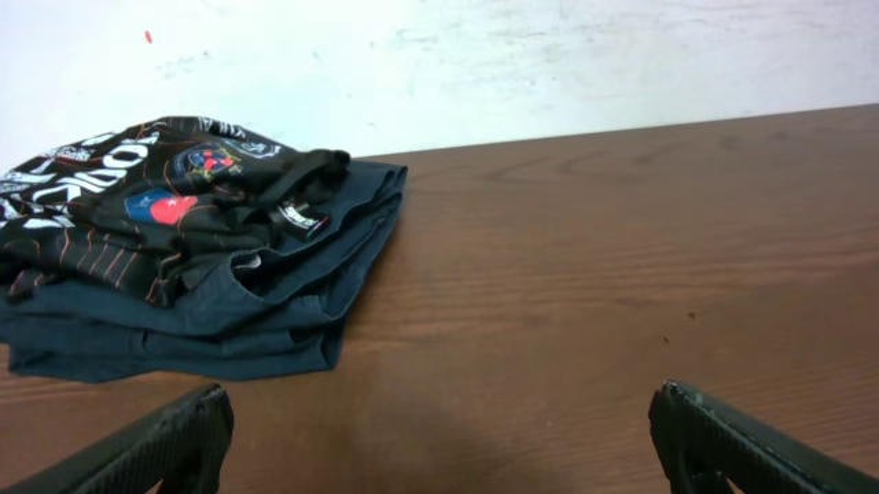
**Question:** Quick one: depth of the black garment near x=132, y=205?
Options: 10.0 centimeters | 27.2 centimeters | 44.8 centimeters | 16.5 centimeters
**Answer:** 27.2 centimeters

**Question:** Could you tell me how far to the left or right the black garment near x=132, y=205 is from the fingers?
Options: 19.1 centimeters to the left | 19.1 centimeters to the right
**Answer:** 19.1 centimeters to the left

